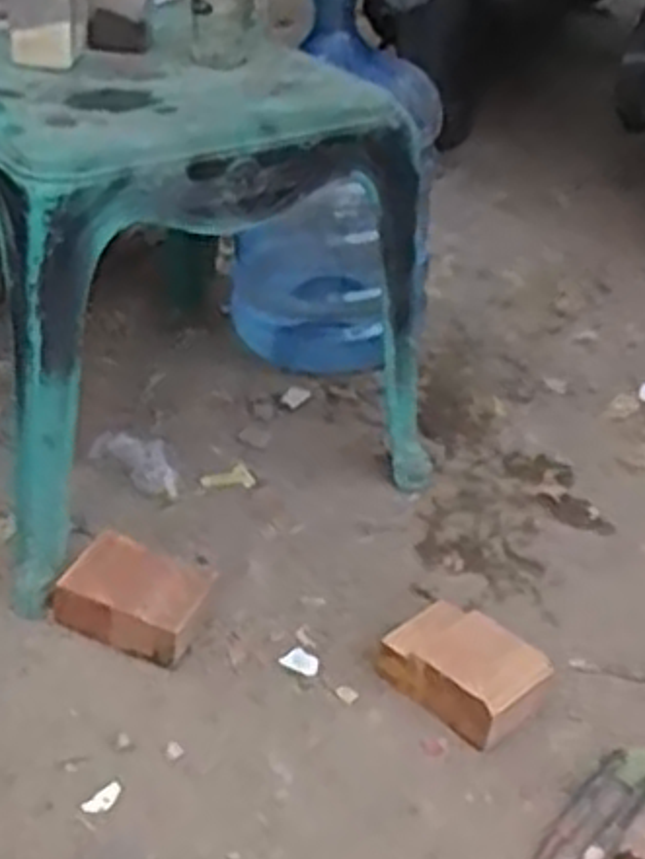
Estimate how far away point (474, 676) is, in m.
1.17
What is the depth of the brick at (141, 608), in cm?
124.9
